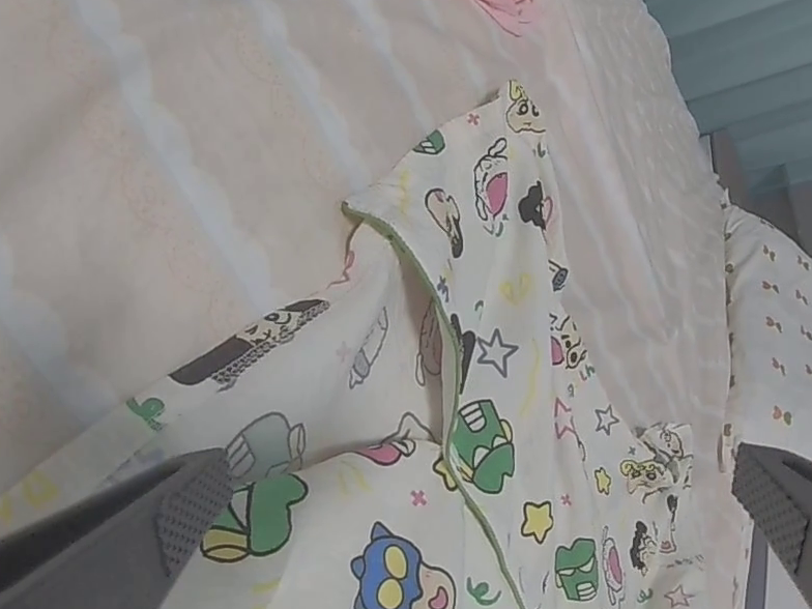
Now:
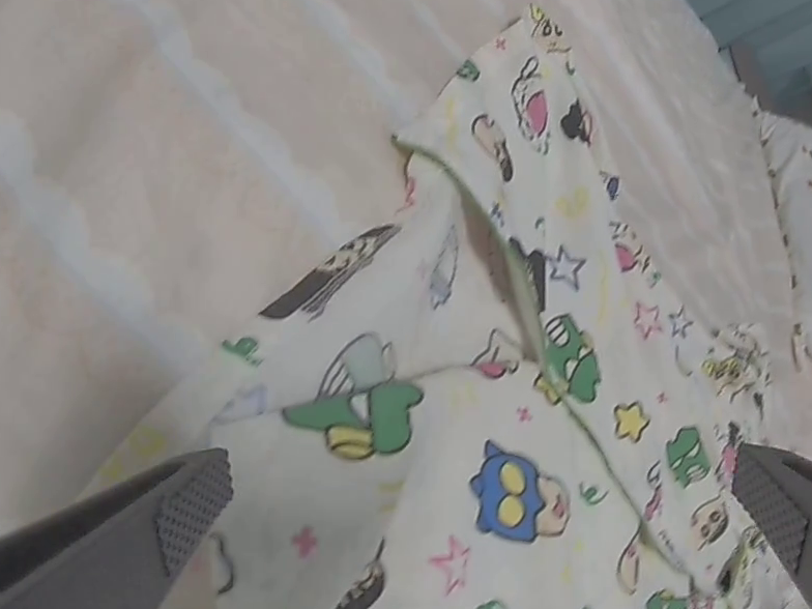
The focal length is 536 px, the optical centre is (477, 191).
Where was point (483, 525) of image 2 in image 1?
[359, 606]
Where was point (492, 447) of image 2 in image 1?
[380, 529]
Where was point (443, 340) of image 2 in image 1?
[354, 420]
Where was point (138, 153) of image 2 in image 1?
[76, 196]
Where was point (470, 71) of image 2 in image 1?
[433, 145]
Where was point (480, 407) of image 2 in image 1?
[375, 487]
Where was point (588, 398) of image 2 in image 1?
[493, 489]
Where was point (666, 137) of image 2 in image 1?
[627, 227]
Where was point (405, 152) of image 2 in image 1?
[353, 220]
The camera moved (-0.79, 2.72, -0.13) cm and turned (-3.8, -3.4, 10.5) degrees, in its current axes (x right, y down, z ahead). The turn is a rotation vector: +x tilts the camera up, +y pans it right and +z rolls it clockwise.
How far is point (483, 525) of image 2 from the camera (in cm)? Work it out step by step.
In image 1: (359, 606)
Lens distortion: too large to triangulate
Depth ≈ 20.2 cm
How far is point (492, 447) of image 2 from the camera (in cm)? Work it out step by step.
In image 1: (380, 529)
Lens distortion: too large to triangulate
Depth ≈ 22.1 cm
